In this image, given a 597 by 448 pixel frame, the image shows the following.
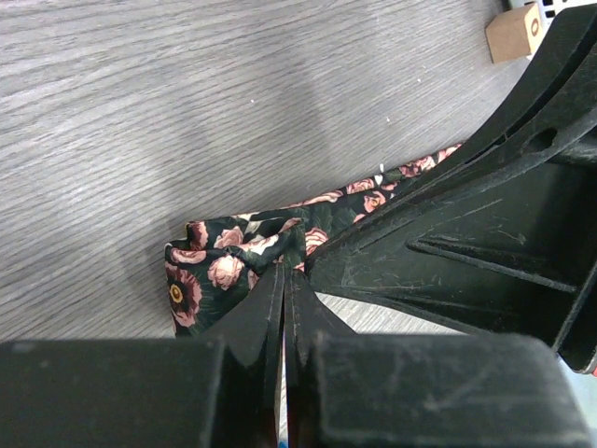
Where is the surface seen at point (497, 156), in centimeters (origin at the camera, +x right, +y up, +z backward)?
(5.7, 1.9, -11.6)

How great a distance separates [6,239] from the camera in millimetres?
116

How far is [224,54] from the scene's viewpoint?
16.3 centimetres

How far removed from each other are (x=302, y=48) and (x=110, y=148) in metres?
0.10

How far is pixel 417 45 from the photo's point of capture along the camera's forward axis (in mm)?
259

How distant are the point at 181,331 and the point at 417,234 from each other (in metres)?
0.09

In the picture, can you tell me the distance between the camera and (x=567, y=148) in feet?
0.35

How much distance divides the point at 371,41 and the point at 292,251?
0.14 m

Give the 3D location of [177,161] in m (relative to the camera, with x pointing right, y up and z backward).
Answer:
(-0.046, 0.023, -0.151)

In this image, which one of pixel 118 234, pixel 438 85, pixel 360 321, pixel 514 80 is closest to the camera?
pixel 118 234

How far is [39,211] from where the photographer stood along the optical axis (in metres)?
0.12

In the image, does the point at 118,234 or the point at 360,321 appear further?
the point at 360,321

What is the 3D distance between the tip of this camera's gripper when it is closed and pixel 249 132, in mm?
65

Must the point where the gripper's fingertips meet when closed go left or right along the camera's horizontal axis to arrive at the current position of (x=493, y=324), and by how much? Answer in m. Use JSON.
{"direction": "right", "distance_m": 0.071}

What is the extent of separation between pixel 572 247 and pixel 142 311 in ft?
0.46

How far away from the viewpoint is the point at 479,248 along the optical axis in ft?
0.42

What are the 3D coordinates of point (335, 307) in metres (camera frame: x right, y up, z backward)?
(0.020, -0.045, -0.216)

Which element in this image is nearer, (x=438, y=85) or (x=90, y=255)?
(x=90, y=255)

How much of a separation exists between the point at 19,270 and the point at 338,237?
0.10 metres

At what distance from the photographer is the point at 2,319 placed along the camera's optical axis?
0.380 feet

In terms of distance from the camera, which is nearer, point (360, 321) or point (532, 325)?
point (532, 325)

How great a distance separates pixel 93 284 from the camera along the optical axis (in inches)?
5.23

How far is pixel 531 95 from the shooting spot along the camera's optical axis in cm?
12.4

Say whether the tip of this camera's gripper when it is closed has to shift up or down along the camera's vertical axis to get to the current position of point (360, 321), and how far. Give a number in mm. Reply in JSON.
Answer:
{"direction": "down", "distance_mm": 37}

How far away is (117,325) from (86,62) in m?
0.09

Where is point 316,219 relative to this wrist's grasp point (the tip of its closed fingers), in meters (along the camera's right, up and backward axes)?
(0.015, 0.020, -0.037)

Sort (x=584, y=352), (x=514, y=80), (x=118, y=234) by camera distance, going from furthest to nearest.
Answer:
(x=514, y=80)
(x=118, y=234)
(x=584, y=352)
